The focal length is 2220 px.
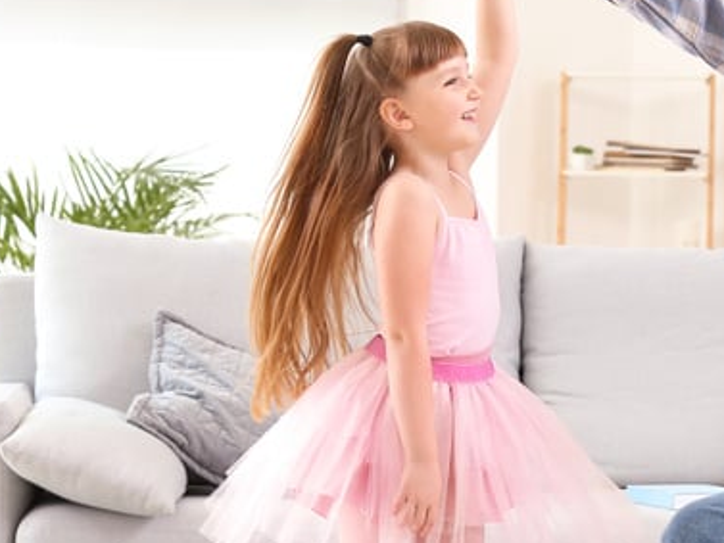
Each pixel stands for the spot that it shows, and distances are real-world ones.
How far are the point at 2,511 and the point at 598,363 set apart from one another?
4.36 ft

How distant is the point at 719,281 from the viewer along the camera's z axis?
4.66 meters

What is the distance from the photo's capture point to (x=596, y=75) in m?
7.30

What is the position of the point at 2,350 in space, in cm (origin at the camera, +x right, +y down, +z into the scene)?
(-73, 16, 453)

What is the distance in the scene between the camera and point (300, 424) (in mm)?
3040

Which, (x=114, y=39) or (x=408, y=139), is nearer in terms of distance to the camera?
(x=408, y=139)

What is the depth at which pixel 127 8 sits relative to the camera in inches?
274

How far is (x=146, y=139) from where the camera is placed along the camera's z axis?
6.98m

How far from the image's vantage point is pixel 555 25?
7.27 metres

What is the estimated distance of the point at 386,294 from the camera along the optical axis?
289cm

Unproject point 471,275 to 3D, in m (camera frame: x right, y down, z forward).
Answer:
(0.15, 0.01, 2.98)

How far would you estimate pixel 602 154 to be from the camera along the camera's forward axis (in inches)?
290

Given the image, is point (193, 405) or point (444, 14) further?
point (444, 14)

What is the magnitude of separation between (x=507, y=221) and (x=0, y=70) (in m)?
1.67

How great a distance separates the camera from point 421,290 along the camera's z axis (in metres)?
2.89

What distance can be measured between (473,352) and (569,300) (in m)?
1.66

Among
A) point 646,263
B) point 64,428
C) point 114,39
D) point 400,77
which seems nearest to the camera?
point 400,77

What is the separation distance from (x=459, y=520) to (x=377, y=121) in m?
0.54

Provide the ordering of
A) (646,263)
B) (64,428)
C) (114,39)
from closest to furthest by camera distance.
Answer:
(64,428) < (646,263) < (114,39)

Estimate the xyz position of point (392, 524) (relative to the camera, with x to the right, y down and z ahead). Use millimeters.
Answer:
(41, 334, 2921)

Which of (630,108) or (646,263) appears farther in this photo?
(630,108)

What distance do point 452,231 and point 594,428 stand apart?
63.3 inches

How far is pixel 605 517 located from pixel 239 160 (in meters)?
4.13
